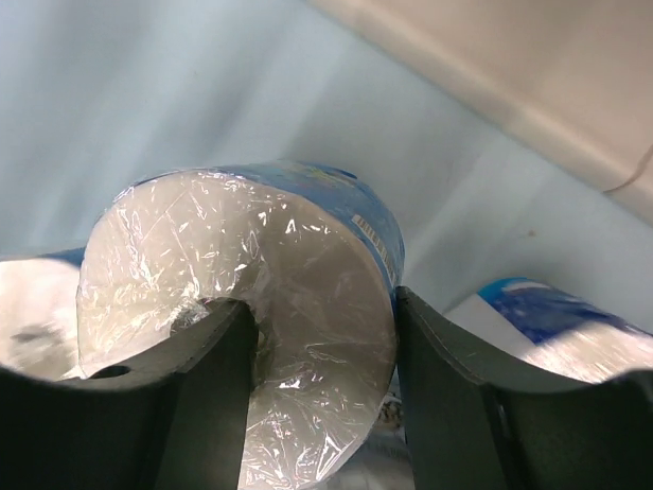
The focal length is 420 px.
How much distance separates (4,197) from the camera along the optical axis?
1.088 ft

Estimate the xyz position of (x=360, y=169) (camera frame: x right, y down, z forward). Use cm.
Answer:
(2.4, -5.3, 28.9)

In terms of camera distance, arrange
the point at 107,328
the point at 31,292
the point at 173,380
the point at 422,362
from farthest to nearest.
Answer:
1. the point at 31,292
2. the point at 107,328
3. the point at 422,362
4. the point at 173,380

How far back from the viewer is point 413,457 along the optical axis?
0.337ft

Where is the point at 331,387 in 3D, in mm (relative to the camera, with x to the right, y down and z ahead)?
(1, 41, 119)

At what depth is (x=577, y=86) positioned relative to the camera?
0.244 meters

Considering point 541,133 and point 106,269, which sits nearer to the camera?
point 106,269

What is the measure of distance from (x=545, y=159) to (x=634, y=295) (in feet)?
0.352

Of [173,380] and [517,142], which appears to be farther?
[517,142]

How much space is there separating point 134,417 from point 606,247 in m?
0.304

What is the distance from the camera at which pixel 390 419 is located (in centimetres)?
23.5

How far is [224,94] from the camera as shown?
0.300m

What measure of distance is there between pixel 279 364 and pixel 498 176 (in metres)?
0.218

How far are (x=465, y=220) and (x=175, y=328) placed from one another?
0.706ft

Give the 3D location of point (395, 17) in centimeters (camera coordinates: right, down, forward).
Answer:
(4.3, -14.1, 25.6)

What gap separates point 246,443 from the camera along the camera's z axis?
0.125 meters

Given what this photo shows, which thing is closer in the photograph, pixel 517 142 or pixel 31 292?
pixel 31 292

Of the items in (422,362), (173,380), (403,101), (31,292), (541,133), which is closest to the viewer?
(173,380)

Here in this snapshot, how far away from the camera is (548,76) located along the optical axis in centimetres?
24.6

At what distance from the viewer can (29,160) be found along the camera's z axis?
0.327 m

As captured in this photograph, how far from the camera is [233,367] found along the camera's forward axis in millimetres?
99

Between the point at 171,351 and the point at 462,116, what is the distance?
0.252m

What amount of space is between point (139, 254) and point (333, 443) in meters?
0.082
